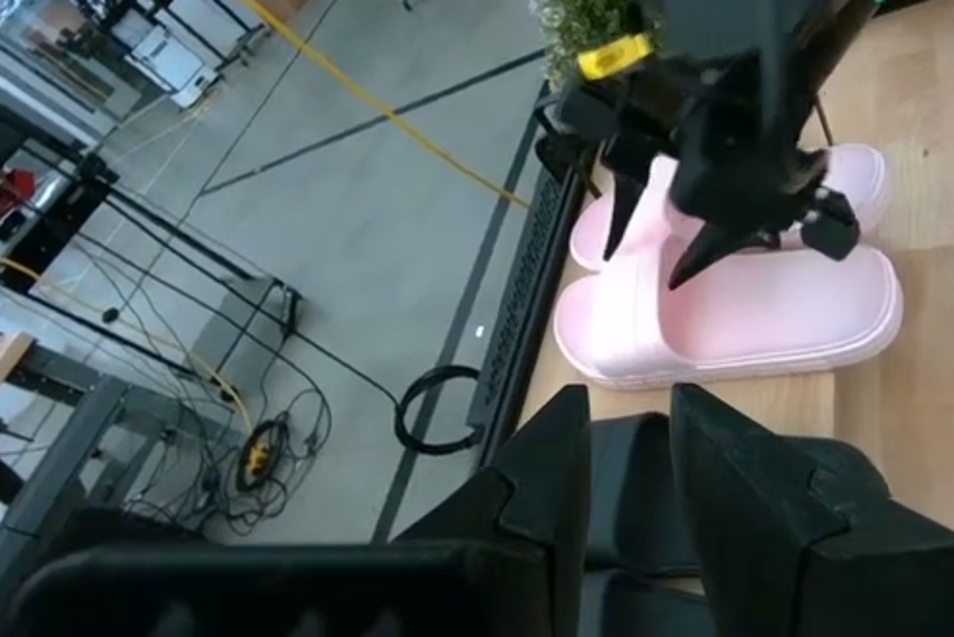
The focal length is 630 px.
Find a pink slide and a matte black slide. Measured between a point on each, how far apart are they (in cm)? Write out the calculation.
Pink slide: at (782, 314), depth ≈ 39.7 cm
Matte black slide: at (631, 608), depth ≈ 33.6 cm
Offset in the image plane ≈ 18.7 cm
Depth offset = 39.7 − 33.6 = 6.1 cm
Total distance = √(offset in the image plane² + depth offset²) = √(18.7² + 6.1²) = 19.7 cm
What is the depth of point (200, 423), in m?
2.42
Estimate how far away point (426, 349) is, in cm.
211.4
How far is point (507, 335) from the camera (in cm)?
63.2
